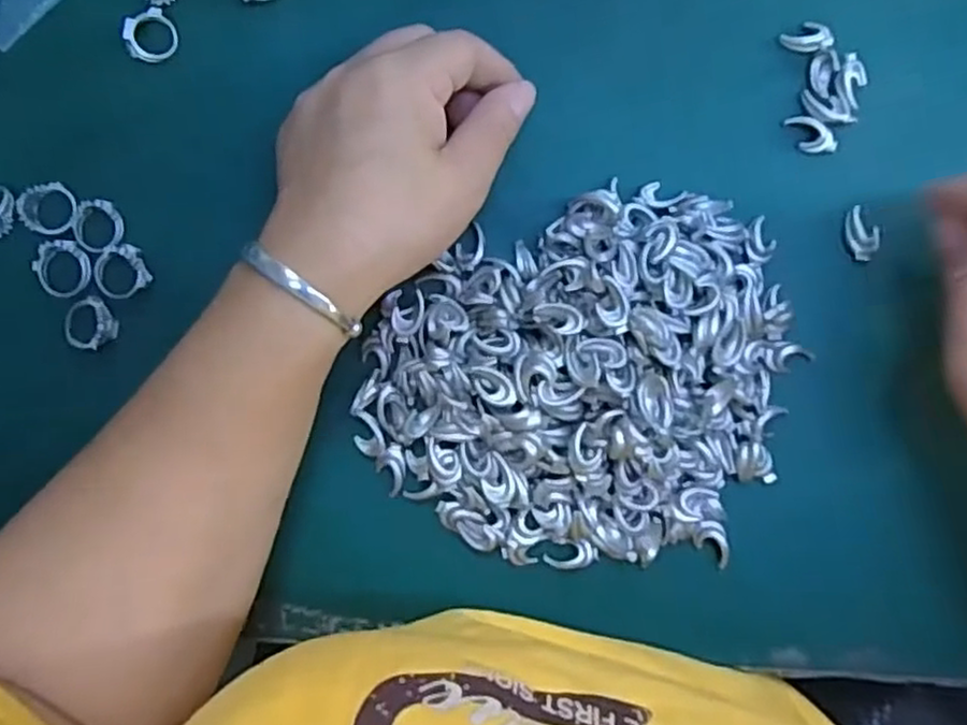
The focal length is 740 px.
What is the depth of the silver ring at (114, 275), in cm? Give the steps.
Edge pixels: (92, 276), (152, 276)
True size: about 2.5 cm
Size in the image = 152 - 92 = 60 px
Depth = focal length * true size / size in the image = 740 * 2.5 / 60 = 30.8 cm
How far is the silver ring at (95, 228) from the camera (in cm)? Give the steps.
Edge pixels: (98, 199), (98, 252)
True size: about 2.2 cm
Size in the image = 252 - 199 = 53 px
Depth = focal length * true size / size in the image = 740 * 2.2 / 53 = 30.7 cm
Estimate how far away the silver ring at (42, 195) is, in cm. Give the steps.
Edge pixels: (15, 209), (78, 209)
True size: about 2.7 cm
Size in the image = 78 - 15 = 63 px
Depth = focal length * true size / size in the image = 740 * 2.7 / 63 = 31.7 cm
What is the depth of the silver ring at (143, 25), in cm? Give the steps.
Edge pixels: (120, 36), (179, 36)
True size: about 2.5 cm
Size in the image = 179 - 120 = 59 px
Depth = focal length * true size / size in the image = 740 * 2.5 / 59 = 31.4 cm
